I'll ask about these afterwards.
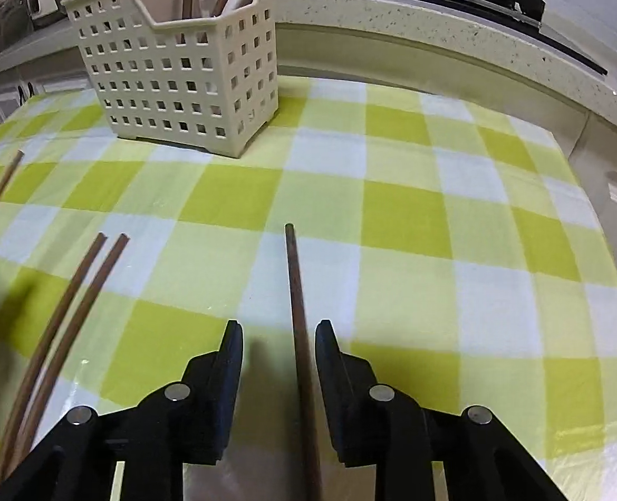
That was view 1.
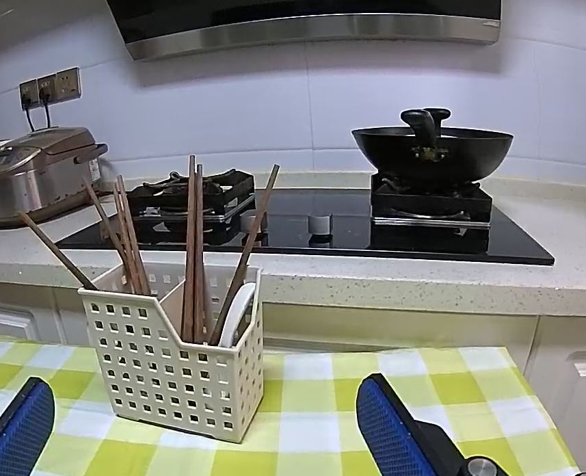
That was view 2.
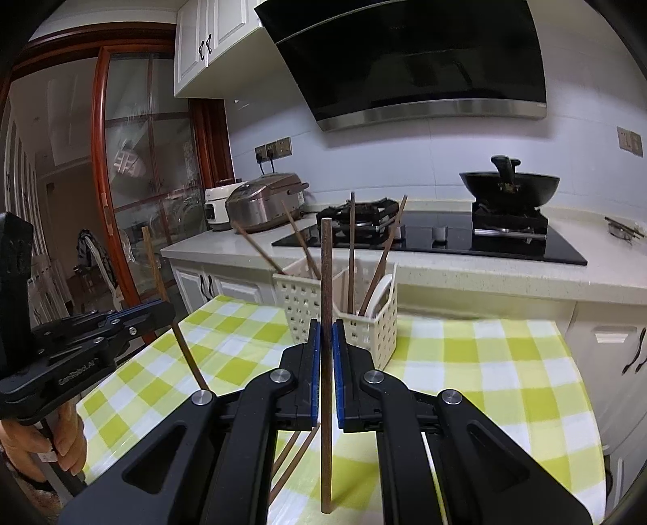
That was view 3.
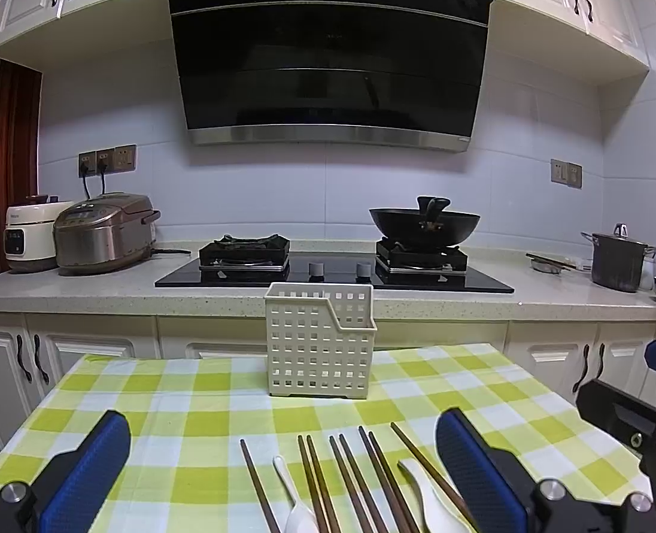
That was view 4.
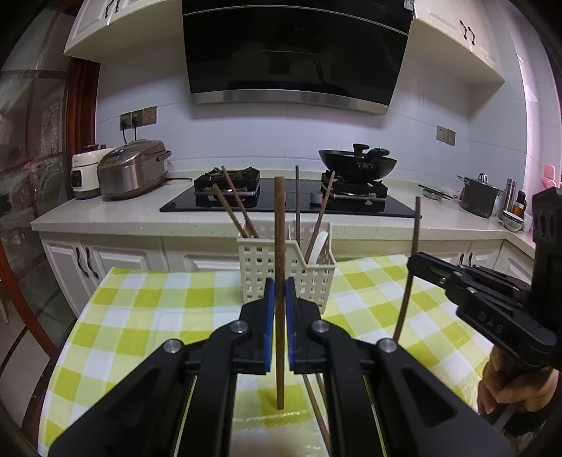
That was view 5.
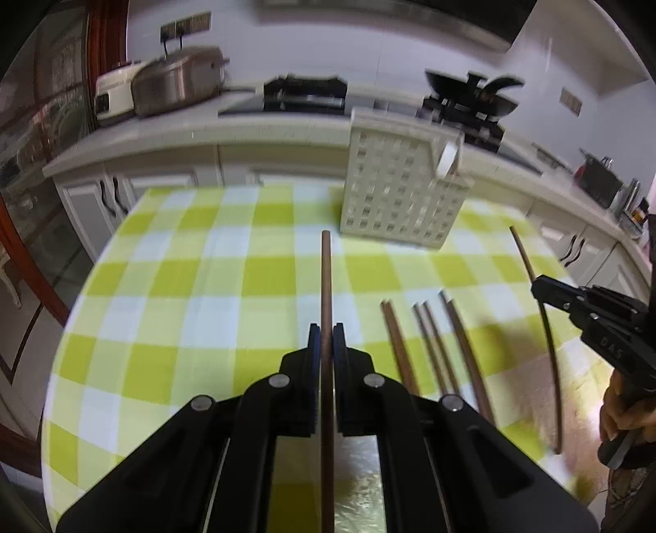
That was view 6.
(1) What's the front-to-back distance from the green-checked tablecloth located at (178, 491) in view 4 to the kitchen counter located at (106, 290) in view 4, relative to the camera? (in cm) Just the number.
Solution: 40.5
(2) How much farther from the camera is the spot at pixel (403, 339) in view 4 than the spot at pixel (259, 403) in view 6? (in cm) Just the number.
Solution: 64.4
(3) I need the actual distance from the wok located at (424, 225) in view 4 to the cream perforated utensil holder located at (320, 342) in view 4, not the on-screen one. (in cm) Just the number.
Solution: 48.6
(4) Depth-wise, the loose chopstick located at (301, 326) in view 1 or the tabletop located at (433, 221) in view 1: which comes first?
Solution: loose chopstick
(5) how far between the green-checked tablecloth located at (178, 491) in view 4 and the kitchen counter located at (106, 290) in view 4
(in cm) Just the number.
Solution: 55.4
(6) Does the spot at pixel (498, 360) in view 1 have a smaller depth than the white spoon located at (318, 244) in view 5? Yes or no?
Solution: Yes
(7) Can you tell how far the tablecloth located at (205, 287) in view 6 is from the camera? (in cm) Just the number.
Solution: 24.7
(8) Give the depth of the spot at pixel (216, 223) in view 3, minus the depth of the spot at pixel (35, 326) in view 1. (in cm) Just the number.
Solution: 99.6
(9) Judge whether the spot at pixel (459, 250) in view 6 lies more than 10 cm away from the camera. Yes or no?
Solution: Yes
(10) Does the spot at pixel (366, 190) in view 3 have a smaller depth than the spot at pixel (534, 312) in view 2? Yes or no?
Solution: No
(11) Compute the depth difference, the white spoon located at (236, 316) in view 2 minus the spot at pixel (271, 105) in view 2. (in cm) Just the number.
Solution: -67.2
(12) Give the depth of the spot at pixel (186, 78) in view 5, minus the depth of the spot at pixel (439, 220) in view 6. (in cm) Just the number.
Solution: 52.3
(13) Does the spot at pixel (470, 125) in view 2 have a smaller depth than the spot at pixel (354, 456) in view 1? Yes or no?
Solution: No
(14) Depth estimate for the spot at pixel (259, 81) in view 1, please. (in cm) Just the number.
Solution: 21.9
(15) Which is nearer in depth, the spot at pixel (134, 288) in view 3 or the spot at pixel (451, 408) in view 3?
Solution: spot at pixel (451, 408) in view 3
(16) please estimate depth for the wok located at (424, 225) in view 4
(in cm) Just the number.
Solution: 85.3
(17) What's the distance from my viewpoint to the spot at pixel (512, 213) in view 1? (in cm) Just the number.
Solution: 20.6
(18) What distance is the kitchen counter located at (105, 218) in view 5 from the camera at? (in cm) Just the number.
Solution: 50.2
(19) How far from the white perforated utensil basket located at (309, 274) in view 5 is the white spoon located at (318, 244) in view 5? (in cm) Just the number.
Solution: 6.4
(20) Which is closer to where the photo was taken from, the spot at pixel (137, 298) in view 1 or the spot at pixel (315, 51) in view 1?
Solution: spot at pixel (137, 298) in view 1
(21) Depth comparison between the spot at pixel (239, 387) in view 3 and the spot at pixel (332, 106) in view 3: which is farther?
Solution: spot at pixel (332, 106) in view 3
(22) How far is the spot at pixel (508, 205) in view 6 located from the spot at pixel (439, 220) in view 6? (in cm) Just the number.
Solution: 35.1
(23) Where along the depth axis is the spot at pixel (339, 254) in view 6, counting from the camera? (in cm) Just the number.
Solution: 29.9
